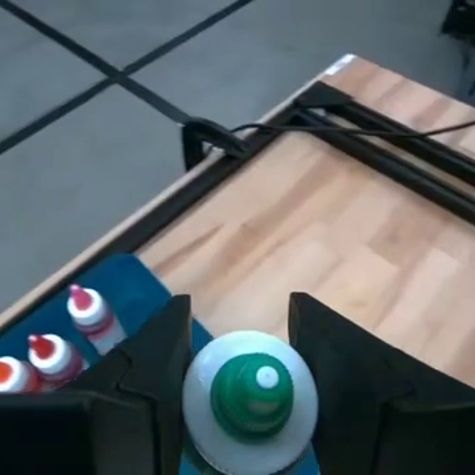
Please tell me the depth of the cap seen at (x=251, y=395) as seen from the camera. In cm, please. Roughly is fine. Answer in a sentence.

Relative to the camera, the cap seen at (x=251, y=395) sits at a depth of 7 cm.

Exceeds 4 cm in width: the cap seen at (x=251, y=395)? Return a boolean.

false

